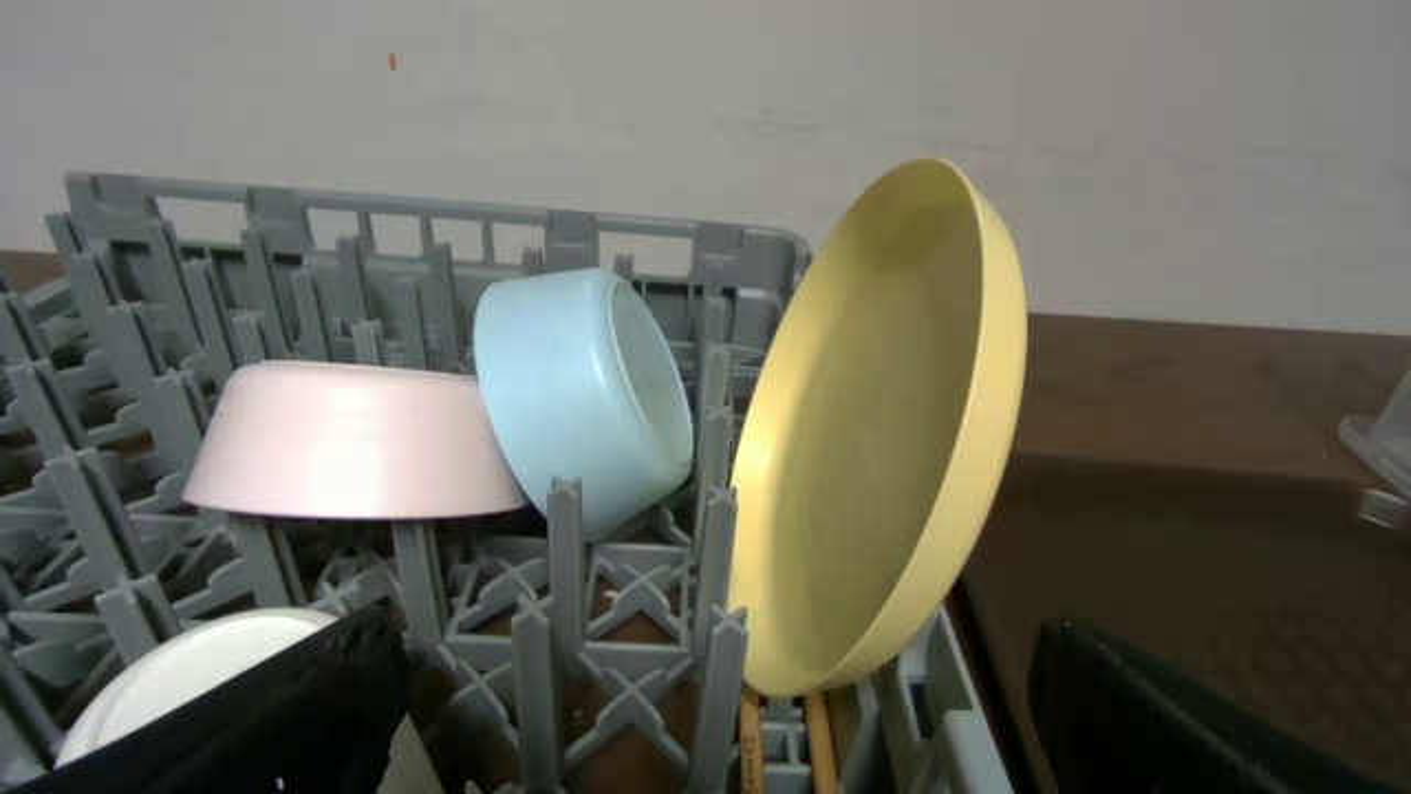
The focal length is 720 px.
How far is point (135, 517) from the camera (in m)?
0.309
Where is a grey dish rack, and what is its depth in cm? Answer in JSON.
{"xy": [179, 305], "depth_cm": 45.8}
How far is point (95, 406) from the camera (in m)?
0.389
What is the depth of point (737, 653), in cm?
19.8
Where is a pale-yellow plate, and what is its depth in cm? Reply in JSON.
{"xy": [885, 404], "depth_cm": 26.1}
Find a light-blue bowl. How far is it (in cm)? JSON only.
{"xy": [576, 365], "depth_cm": 25.8}
